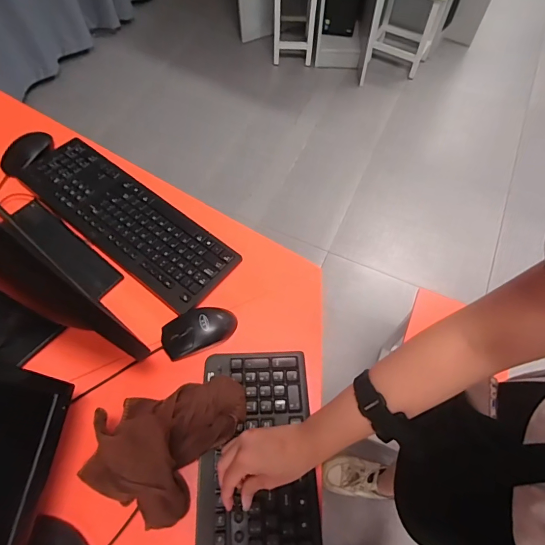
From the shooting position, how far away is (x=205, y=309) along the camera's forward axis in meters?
0.579

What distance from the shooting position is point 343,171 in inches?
72.12

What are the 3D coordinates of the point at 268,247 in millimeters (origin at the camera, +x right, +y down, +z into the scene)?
(-7, -43, 651)

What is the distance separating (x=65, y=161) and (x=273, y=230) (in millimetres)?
991

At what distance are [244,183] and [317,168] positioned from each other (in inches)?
14.59

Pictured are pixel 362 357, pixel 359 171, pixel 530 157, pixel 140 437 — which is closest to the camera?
pixel 140 437

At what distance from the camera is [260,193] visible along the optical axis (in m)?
1.755

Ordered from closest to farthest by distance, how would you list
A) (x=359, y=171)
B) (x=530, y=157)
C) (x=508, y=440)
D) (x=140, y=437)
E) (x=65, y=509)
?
(x=508, y=440) < (x=140, y=437) < (x=65, y=509) < (x=359, y=171) < (x=530, y=157)

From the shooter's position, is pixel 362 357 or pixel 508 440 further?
pixel 362 357

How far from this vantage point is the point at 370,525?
1.131m

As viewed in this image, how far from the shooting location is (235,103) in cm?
212.9

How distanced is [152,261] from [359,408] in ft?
1.291

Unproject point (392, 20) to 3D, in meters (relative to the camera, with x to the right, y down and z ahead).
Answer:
(0.694, -1.463, 2.242)

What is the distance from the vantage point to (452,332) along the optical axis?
33.8cm

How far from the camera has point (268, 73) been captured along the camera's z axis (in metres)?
2.315

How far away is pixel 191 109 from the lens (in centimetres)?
209.7

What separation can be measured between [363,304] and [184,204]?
38.69 inches

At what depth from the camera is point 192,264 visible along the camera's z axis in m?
0.620

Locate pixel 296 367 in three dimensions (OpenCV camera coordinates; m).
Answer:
(0.033, 0.132, 0.540)

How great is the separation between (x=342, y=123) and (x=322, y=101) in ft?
0.638

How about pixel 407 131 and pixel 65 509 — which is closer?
pixel 65 509

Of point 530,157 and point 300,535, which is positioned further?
point 530,157

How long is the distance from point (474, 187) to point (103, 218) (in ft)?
5.941
